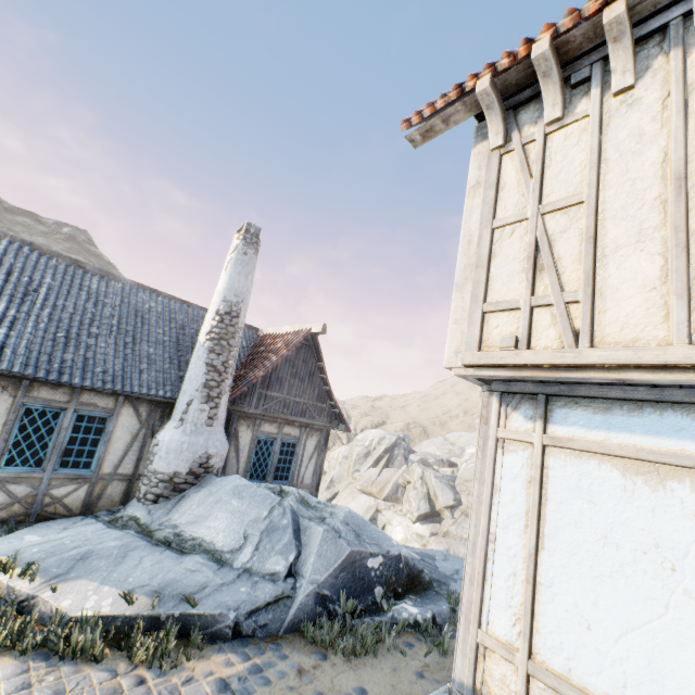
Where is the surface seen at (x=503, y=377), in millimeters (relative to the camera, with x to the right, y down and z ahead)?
(1425, 273, 3178)

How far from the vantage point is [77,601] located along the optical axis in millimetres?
4770

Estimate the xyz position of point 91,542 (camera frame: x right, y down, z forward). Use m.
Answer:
(-4.46, 3.40, 6.05)

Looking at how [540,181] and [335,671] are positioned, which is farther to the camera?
[335,671]

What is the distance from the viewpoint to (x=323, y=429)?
38.8ft

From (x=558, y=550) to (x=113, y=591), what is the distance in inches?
232

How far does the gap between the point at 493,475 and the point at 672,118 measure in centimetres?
324

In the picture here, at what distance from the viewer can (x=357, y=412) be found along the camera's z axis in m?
68.0

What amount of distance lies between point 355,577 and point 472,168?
6776mm

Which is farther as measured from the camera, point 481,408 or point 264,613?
point 264,613

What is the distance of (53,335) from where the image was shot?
753 centimetres

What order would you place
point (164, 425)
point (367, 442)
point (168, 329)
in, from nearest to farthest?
point (164, 425), point (168, 329), point (367, 442)

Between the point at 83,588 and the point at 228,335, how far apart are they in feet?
17.9

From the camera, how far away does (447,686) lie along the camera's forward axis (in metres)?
3.37

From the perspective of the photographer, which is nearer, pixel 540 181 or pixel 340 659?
pixel 540 181

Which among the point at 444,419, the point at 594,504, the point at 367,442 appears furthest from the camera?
the point at 444,419

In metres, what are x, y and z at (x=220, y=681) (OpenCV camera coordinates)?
(-1.53, 4.03, 4.19)

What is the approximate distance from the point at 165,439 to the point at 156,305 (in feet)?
14.2

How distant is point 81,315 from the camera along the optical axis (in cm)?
836

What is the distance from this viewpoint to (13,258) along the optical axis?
26.4ft

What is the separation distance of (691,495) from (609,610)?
1.03 meters

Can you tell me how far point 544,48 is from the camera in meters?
3.12

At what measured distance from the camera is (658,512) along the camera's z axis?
252 centimetres
